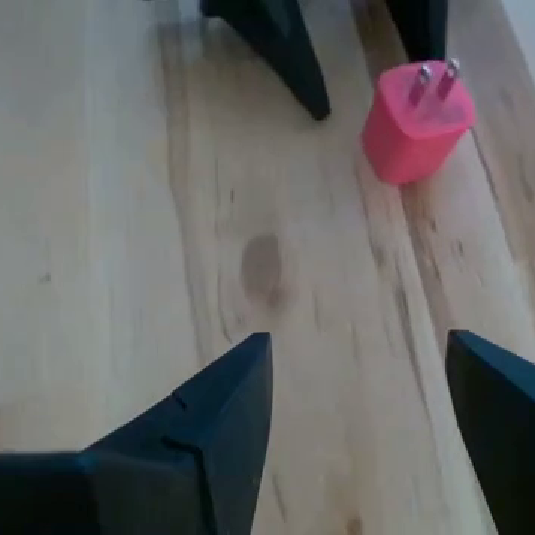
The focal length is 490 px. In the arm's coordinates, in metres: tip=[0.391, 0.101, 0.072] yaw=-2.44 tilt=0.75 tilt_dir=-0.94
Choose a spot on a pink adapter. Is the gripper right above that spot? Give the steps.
Pink adapter: pixel (422, 117)
Going straight down, the gripper lands at: (336, 395)
Error right in the image: about 0.030 m
Error up in the image: about 0.100 m
Image right, in the arm's axes = (cos(yaw), sin(yaw)) = (cos(-2.44), sin(-2.44)) = (-0.764, -0.645)
Image up, in the arm's axes = (-sin(yaw), cos(yaw)) = (0.645, -0.764)
Move = error right * image right + error up * image up = 0.030 * (-0.764, -0.645) + 0.100 * (0.645, -0.764) = (0.042, -0.096) m
Target = tip + move = (0.391, 0.101) + (0.042, -0.096) = (0.433, 0.005) m
Length of the move = sqrt(0.042^2 + (-0.096)^2) = 0.105 m
Lined up (within 0.02 m)? 0.105 >= 0.02, so no
